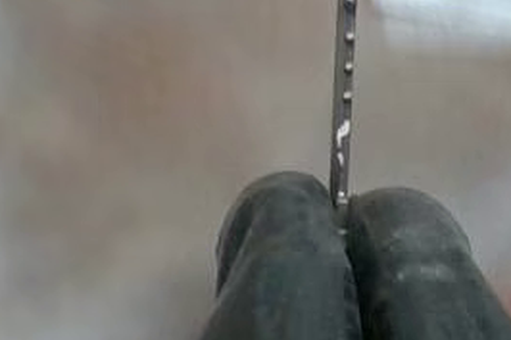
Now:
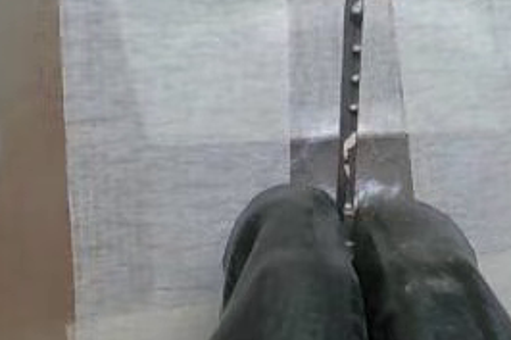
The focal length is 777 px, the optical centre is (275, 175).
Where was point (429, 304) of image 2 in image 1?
on the gripper
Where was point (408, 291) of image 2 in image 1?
on the gripper
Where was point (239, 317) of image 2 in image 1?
on the gripper
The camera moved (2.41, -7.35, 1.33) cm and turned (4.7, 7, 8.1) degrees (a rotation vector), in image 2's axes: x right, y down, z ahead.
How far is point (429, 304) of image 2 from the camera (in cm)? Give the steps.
Same point in image 1: it moves with the camera, so can't triangulate
Depth by eye ≈ 6.8 cm
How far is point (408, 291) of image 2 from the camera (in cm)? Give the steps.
Same point in image 1: it moves with the camera, so can't triangulate
Depth by eye ≈ 7.0 cm
